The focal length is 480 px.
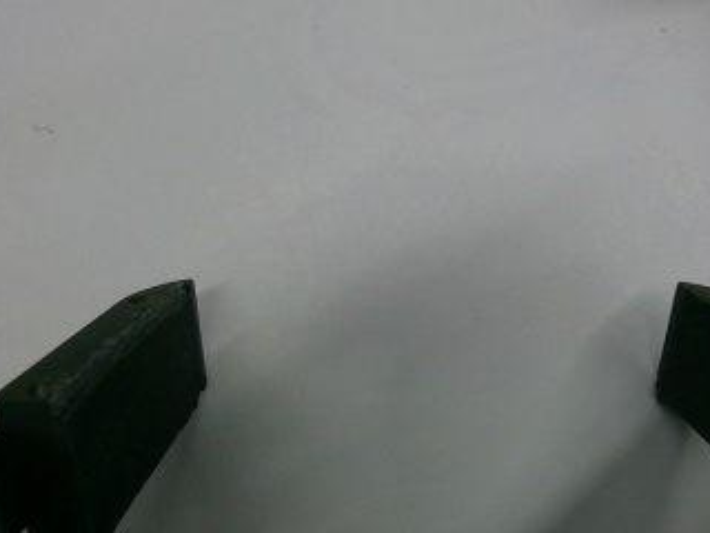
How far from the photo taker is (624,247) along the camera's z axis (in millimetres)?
109

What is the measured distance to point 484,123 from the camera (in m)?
0.128

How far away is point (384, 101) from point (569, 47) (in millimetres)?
58

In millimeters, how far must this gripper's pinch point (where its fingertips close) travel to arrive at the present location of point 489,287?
14

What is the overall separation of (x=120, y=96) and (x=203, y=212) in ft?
0.160

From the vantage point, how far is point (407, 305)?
10.7 cm

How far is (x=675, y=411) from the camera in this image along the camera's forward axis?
0.301 feet

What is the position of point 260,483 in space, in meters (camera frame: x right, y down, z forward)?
(-0.018, 0.041, 0.093)

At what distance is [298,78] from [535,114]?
67 millimetres

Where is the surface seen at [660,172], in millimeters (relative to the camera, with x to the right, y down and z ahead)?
(78, -24, 117)

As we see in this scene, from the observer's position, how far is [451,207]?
11.7 cm

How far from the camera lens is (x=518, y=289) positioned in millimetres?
106

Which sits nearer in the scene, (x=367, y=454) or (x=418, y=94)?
(x=367, y=454)

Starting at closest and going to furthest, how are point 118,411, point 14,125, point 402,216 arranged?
1. point 118,411
2. point 402,216
3. point 14,125

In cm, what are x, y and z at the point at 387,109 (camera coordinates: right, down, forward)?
(0.9, -4.3, 13.2)

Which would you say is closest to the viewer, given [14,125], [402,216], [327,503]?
[327,503]

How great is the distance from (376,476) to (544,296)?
0.053 meters

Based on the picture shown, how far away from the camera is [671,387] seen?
0.276 ft

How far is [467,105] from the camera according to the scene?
130 millimetres

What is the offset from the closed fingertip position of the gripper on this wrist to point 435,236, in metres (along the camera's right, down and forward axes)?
(0.002, -0.015, 0.001)

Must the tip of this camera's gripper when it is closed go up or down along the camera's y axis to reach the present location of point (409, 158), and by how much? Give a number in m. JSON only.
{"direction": "up", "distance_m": 0.035}

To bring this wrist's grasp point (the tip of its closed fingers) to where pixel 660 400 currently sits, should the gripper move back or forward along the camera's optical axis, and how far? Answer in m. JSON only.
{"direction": "back", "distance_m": 0.019}

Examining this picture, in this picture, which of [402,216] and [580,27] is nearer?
[402,216]

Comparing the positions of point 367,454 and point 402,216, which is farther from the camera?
point 402,216

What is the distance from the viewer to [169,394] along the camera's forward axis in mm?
78

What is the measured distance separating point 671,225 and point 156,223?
0.125m

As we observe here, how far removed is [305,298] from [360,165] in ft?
0.126
